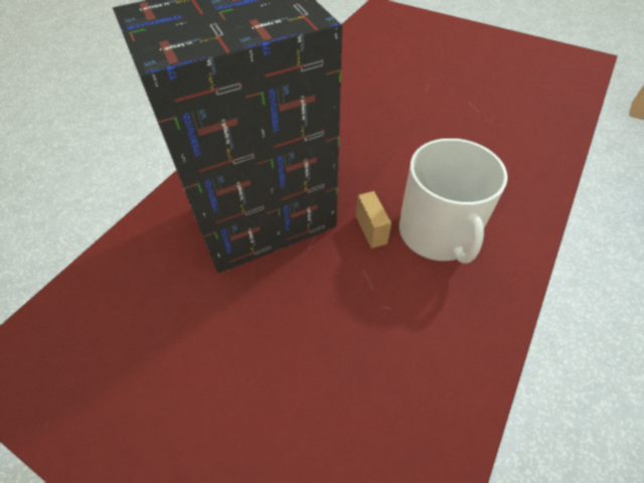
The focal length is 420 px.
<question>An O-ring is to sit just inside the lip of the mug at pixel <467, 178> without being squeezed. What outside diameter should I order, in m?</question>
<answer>0.094</answer>
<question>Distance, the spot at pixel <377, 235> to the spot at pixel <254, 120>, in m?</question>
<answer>0.208</answer>
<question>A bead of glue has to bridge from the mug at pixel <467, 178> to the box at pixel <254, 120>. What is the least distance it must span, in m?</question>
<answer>0.077</answer>
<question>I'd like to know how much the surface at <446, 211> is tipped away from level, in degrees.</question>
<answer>90</answer>
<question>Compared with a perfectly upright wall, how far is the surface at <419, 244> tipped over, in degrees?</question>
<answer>2</answer>
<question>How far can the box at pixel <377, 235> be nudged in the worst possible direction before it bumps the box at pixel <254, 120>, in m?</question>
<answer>0.029</answer>
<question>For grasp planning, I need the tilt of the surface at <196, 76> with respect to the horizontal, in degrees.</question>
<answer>90</answer>
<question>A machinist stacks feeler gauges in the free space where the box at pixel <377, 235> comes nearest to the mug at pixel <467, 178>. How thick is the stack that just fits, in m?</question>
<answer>0.020</answer>
